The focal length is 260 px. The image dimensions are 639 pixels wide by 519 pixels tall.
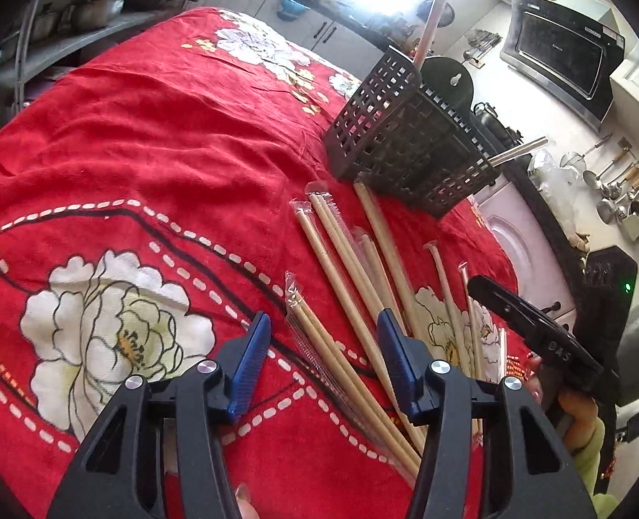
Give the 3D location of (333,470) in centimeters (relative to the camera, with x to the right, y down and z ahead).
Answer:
(0.6, 10.1, 9.2)

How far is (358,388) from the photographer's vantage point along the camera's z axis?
0.401ft

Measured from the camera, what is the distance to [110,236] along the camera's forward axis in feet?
0.286

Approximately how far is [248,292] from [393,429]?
0.360 feet

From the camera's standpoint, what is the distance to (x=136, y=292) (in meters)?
0.086

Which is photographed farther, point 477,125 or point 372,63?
point 372,63

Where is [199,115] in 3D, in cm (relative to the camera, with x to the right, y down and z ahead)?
(-8.8, -10.6, 15.3)

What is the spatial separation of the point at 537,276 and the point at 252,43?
76.3 centimetres

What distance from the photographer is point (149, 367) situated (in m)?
0.076

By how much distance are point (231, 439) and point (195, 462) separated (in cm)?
4.6

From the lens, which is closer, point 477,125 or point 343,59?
point 477,125

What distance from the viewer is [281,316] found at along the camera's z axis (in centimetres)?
12.6

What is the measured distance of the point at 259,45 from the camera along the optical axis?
297mm

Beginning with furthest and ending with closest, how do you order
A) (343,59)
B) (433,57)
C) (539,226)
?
(343,59) → (539,226) → (433,57)

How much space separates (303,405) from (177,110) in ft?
0.666

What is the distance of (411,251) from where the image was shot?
0.222 m

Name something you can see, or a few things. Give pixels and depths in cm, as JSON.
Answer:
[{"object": "red flower-printed cloth", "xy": [153, 137], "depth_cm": 12.7}, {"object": "black plastic lattice utensil basket", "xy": [409, 133], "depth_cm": 18.6}]

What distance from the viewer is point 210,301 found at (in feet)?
0.352
